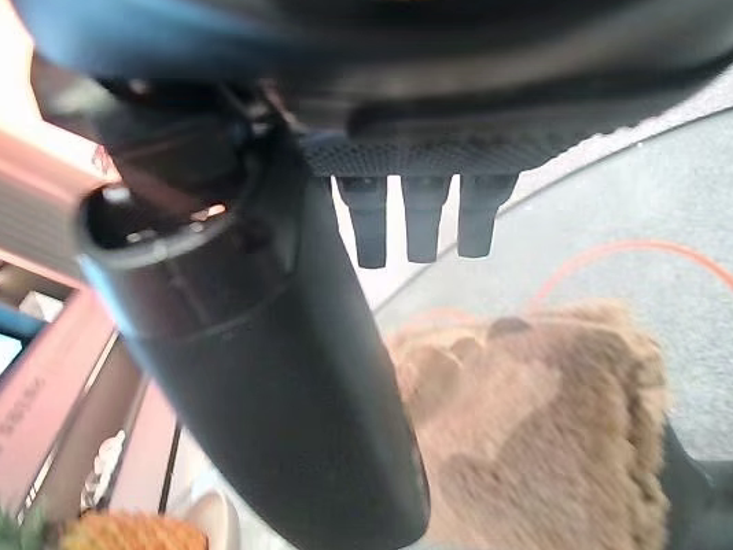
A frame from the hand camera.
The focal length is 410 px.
distance camera to pixel [306, 261] (metres): 0.063
estimated 3D distance, pixel [339, 355] to pixel [404, 47] (metres): 0.046
camera-to-pixel [404, 47] distance (metres): 0.048
